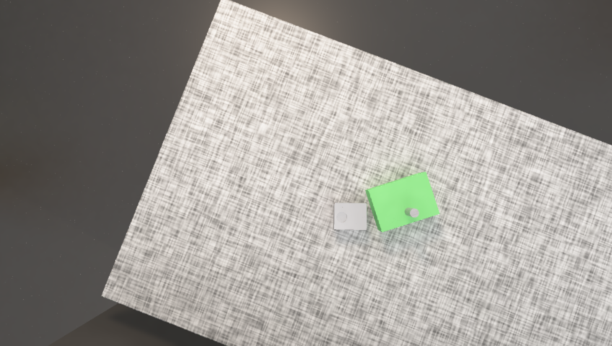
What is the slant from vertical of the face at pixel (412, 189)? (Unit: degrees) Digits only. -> 90
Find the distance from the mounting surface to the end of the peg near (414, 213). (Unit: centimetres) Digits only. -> 5.3
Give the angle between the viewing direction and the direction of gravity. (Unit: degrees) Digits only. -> 2
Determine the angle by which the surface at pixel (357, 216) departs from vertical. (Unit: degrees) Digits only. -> 90
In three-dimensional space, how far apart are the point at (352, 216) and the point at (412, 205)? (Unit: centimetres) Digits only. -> 15.2
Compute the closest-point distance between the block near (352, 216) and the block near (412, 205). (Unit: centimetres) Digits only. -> 1.1
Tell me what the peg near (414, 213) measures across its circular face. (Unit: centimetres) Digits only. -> 2.1
